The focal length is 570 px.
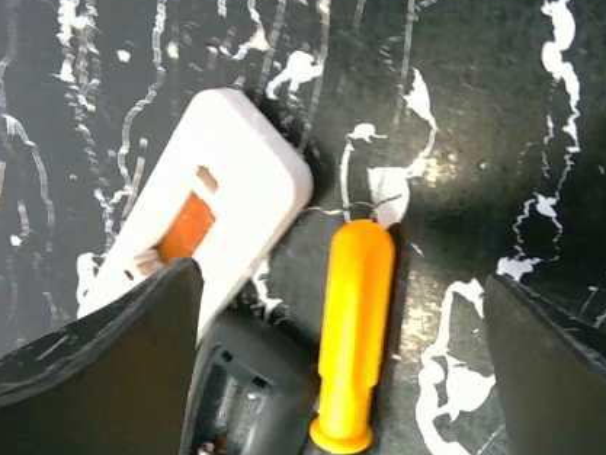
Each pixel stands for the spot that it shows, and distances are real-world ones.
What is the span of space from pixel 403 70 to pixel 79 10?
5.70 inches

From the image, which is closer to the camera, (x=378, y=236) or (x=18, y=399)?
(x=18, y=399)

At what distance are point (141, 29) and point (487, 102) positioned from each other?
0.134m

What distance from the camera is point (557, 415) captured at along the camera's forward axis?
97 millimetres

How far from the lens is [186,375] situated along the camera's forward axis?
135 mm

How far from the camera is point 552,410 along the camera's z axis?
99mm

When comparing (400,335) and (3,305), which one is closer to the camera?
(400,335)

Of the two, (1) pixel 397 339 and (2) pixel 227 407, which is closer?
(1) pixel 397 339

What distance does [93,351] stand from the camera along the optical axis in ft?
0.300

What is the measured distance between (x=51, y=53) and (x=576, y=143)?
213 mm

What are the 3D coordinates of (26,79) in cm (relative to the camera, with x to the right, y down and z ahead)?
(-12.3, -6.6, 26.2)

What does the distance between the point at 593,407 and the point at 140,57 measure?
0.635 feet

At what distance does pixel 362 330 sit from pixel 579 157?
0.076 meters

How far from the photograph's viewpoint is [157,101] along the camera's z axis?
217mm

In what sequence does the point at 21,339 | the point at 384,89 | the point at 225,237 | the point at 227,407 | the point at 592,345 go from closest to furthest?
1. the point at 592,345
2. the point at 384,89
3. the point at 225,237
4. the point at 227,407
5. the point at 21,339

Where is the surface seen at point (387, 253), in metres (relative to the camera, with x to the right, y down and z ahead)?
(0.025, 0.008, 0.164)

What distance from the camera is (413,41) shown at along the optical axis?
6.09 inches

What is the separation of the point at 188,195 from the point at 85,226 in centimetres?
8.6

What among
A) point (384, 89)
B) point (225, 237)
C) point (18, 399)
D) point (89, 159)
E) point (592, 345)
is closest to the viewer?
point (18, 399)

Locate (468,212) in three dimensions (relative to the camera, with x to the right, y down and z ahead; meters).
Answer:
(0.046, -0.004, 0.156)

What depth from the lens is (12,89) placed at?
269 mm

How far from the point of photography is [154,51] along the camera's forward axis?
212mm

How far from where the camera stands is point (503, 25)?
0.459ft
